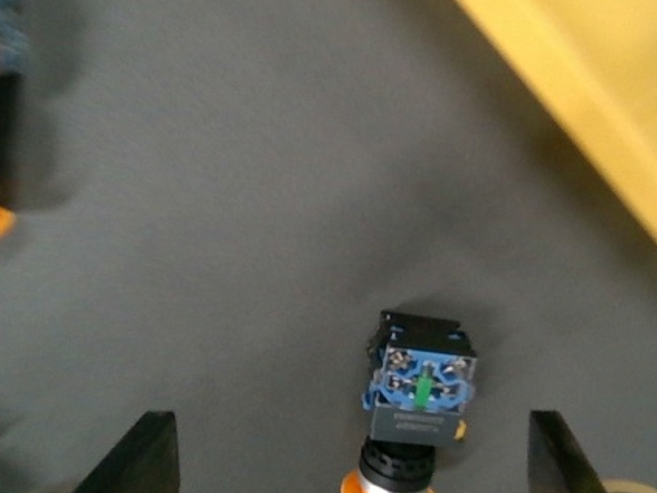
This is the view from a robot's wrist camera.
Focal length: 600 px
A string stretched from the spot at pixel (166,217) to the tray at pixel (656,33) would measure 7 inches.
The scene depth at the tray at pixel (656,33) is 8 inches.
Between the spot at pixel (347,89) and the spot at pixel (338,455), the one more in the foreground is the spot at pixel (347,89).
The estimated depth of the spot at pixel (645,236) from the camera is 9 inches.
The depth of the spot at pixel (152,81) is 8 inches.
The camera sees the spot at pixel (337,11) at a depth of 8 inches.
